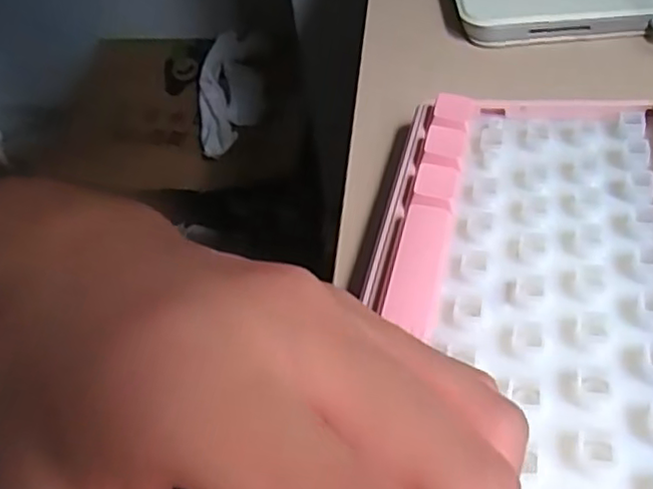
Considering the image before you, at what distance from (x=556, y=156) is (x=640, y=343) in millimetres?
90

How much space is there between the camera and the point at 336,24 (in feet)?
3.667

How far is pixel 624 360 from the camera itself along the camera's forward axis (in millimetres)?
175

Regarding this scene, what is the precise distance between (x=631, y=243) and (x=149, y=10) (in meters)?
1.503

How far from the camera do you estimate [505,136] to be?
0.814 feet

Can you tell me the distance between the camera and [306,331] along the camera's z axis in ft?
0.385

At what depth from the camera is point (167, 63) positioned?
47.62 inches

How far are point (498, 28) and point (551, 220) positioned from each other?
152 mm

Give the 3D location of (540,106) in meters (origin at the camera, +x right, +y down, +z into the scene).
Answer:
(0.092, -0.059, 0.255)

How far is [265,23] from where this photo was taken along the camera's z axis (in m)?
1.429

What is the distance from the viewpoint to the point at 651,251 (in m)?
0.193

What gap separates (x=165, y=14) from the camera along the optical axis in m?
1.507

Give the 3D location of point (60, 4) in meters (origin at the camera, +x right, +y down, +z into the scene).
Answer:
(-0.600, -0.561, 1.551)

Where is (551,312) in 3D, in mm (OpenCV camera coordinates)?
(71, 21, 191)

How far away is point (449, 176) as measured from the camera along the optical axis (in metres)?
0.227
